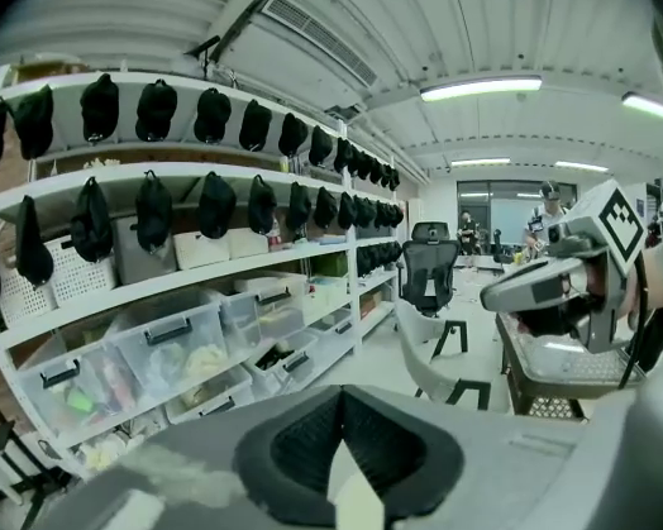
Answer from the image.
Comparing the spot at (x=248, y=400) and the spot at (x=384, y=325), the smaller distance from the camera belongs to the spot at (x=248, y=400).
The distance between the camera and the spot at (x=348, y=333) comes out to 1.45 m.
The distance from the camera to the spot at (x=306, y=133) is 0.96 m.
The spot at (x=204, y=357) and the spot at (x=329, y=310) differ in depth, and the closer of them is the spot at (x=204, y=357).
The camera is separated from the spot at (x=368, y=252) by 1.61 m.
